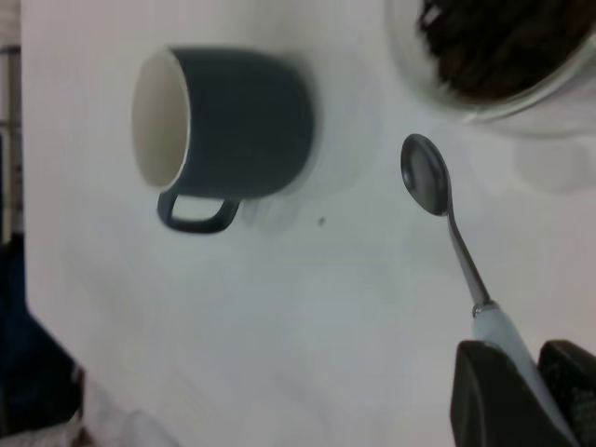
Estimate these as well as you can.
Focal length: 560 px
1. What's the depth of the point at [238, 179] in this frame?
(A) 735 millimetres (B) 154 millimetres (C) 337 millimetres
C
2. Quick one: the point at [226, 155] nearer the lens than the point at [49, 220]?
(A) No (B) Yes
B
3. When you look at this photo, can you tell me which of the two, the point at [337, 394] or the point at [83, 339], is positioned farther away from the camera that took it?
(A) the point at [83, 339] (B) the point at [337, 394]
A
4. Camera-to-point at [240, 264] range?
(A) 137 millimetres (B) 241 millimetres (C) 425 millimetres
C
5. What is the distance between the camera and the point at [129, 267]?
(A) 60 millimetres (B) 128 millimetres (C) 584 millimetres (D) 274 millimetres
C
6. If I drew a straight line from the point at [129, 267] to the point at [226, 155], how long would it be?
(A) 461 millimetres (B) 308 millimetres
B
